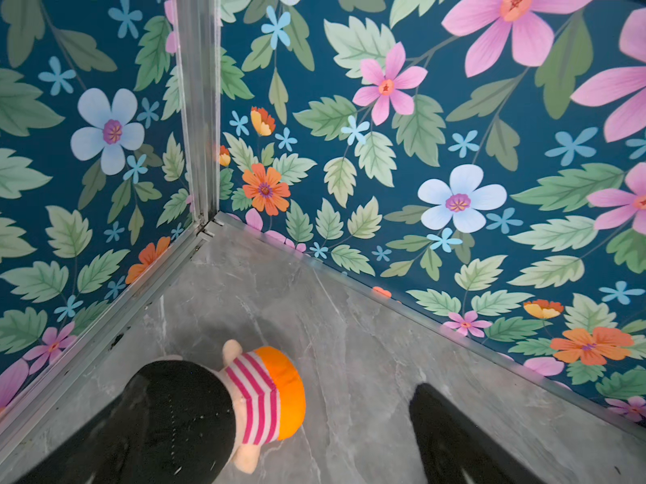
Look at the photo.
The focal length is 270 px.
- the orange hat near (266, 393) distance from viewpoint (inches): 10.0
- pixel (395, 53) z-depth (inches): 10.9
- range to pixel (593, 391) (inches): 18.3
